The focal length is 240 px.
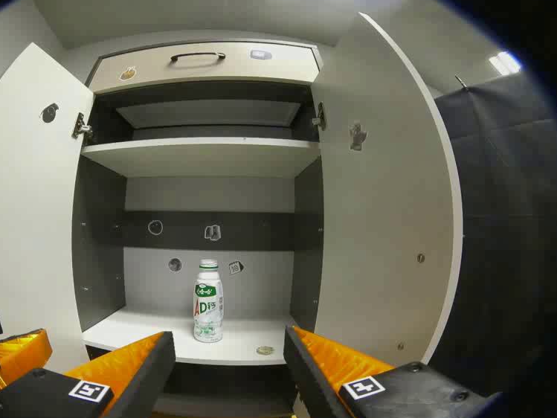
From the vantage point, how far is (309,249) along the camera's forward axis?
0.513 metres

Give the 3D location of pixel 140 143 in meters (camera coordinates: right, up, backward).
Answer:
(-0.247, 0.146, -0.371)

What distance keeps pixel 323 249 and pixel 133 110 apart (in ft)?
1.891

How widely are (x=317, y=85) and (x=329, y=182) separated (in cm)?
21.8

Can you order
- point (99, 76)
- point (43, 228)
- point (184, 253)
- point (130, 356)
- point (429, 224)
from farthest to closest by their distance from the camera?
1. point (184, 253)
2. point (99, 76)
3. point (43, 228)
4. point (429, 224)
5. point (130, 356)

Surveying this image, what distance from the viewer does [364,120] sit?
27.1 centimetres

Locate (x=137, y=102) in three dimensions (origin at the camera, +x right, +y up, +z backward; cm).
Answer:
(-30.5, 29.2, -42.7)

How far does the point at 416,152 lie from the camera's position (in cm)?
18.7

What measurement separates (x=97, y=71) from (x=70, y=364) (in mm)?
717

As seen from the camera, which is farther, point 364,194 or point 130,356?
point 364,194

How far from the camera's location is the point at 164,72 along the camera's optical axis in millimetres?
369

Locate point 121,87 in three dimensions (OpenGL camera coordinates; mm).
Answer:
(-299, 299, -352)

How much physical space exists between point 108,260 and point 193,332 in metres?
0.302

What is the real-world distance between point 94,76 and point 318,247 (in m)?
0.648

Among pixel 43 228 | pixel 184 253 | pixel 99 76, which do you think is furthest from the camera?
pixel 184 253

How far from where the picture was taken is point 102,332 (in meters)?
0.344

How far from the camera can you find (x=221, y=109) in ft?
1.811

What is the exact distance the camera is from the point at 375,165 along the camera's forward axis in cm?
25.7

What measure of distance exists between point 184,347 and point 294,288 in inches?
13.42

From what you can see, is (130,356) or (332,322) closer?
(130,356)

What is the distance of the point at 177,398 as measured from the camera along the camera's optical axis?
371 millimetres

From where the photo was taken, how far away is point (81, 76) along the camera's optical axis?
0.317 meters

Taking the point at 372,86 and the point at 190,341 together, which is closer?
the point at 372,86
